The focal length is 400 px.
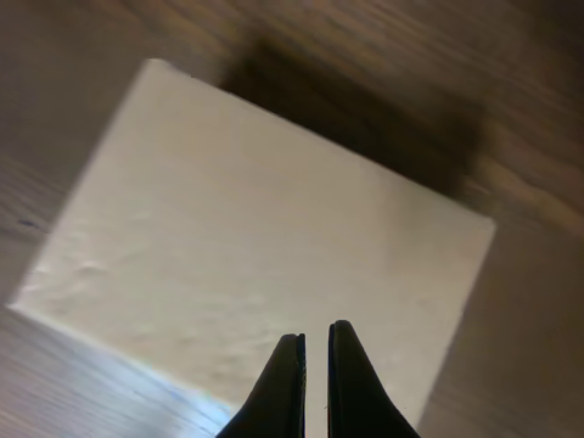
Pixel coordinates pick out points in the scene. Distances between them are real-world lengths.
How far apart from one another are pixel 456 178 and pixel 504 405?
19.1 centimetres

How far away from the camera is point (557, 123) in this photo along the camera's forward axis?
0.286m

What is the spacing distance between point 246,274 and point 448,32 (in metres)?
0.228

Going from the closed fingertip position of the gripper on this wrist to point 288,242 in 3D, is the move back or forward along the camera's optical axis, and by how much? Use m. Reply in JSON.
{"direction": "forward", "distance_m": 0.110}

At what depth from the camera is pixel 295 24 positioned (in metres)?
0.287

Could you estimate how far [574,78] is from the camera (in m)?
0.281

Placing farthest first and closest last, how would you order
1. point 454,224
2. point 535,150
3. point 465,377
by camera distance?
1. point 465,377
2. point 535,150
3. point 454,224

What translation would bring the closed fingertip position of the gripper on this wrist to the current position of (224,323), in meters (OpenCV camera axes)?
(-0.037, 0.018, 0.105)

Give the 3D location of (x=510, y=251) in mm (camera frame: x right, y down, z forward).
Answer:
(170, 25, 300)

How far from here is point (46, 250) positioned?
187 millimetres

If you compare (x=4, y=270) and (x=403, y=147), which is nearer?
(x=403, y=147)

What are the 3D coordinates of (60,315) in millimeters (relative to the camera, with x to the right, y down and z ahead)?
(-107, 45, 184)

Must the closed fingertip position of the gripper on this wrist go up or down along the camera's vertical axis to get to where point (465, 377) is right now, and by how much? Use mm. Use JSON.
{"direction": "down", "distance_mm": 94}

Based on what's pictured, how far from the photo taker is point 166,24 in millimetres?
292

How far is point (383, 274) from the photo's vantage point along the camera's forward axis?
202 millimetres

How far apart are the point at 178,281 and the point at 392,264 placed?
10.8 centimetres

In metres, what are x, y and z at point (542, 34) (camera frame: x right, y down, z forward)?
(0.182, -0.134, 0.278)

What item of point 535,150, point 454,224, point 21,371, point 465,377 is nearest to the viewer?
point 454,224

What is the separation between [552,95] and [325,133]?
0.170m

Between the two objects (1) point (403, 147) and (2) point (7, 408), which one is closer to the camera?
(1) point (403, 147)

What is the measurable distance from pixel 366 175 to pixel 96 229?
0.440ft

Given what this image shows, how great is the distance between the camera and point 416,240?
0.653 feet

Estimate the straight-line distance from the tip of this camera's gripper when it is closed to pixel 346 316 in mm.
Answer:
116

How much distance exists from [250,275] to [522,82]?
0.244 m

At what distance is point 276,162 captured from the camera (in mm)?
201

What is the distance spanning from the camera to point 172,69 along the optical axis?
0.200 metres

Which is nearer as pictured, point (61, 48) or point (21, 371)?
point (61, 48)
